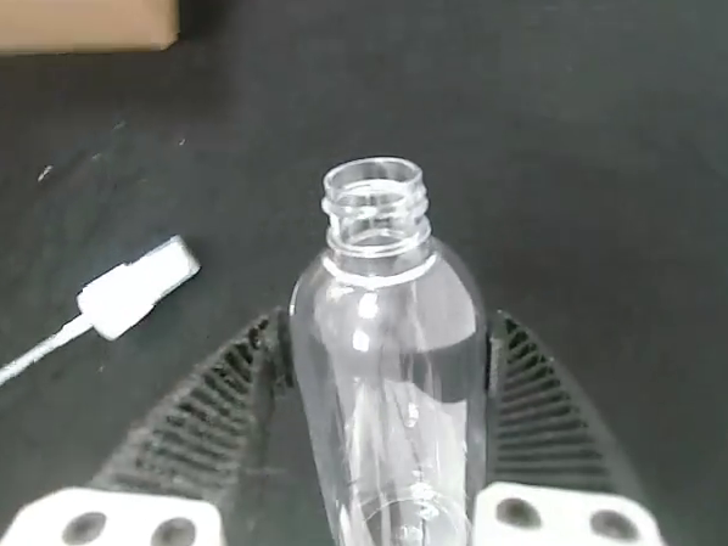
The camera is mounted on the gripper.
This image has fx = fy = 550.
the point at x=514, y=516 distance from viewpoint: 7.9 cm
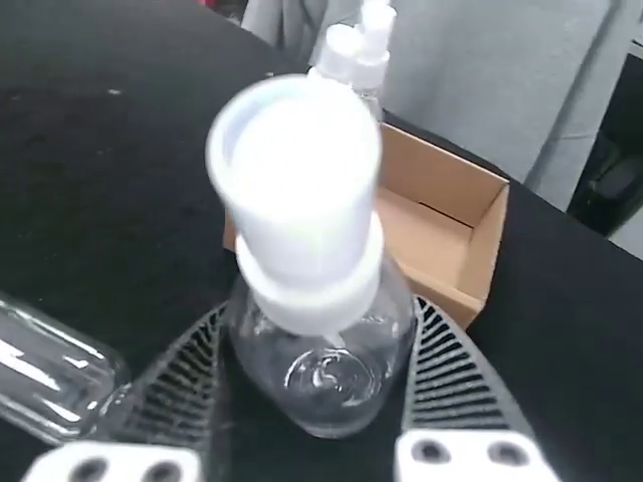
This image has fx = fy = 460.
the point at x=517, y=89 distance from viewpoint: 60.3 cm
